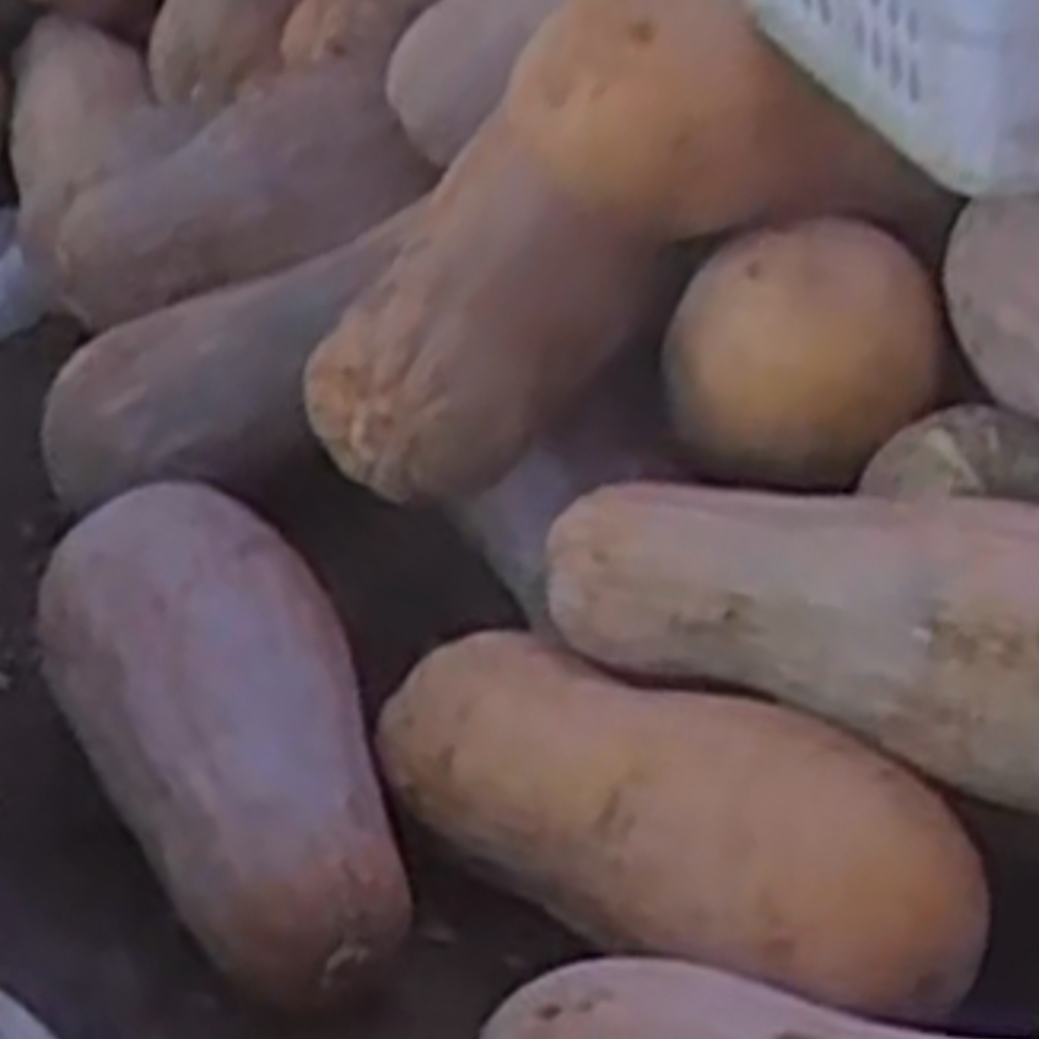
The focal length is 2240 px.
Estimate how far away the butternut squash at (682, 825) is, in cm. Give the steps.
Edges: (375, 736), (992, 914)
Actual size ≈ 33.7 cm
Size in pixels = sqrt((992 - 375)^2 + (914 - 736)^2) = 642 px
Distance = focal length * actual size / size in pixels = 2240 * 33.7 / 642 = 117.6 cm
